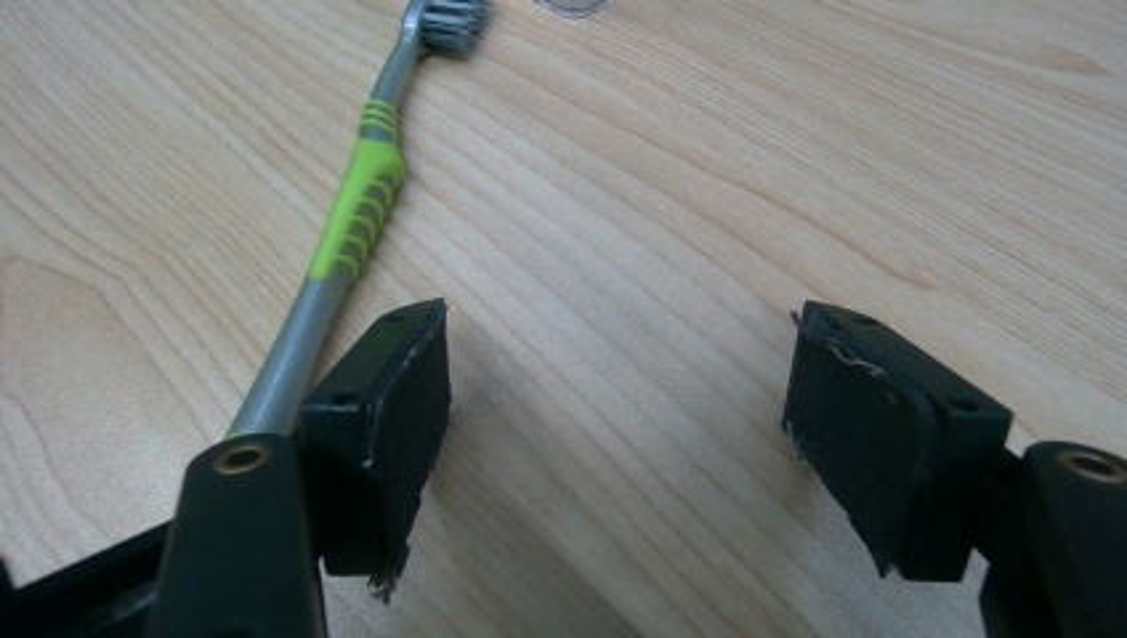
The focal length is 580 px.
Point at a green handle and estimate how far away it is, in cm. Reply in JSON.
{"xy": [378, 168], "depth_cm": 12.2}
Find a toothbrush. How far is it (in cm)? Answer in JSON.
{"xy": [267, 405], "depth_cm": 9.6}
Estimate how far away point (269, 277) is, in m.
0.122
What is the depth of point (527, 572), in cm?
9.4
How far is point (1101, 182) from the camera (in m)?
0.133
